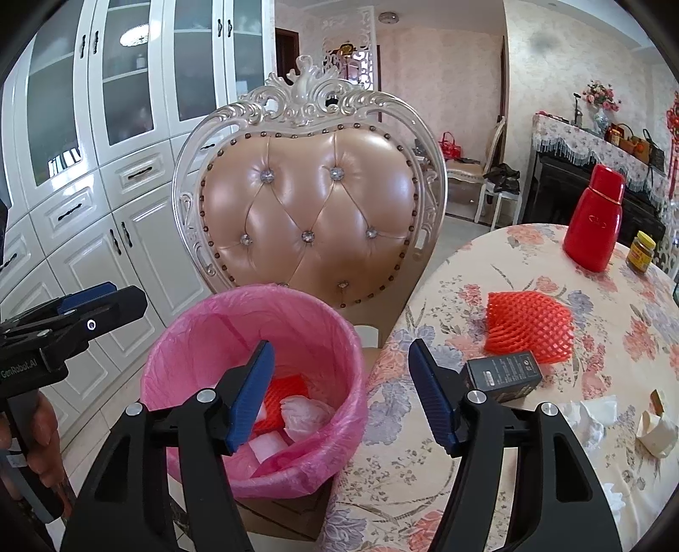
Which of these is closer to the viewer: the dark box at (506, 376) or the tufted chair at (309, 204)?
the dark box
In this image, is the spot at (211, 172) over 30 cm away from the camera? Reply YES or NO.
YES
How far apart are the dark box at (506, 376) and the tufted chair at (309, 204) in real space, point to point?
39.5 cm
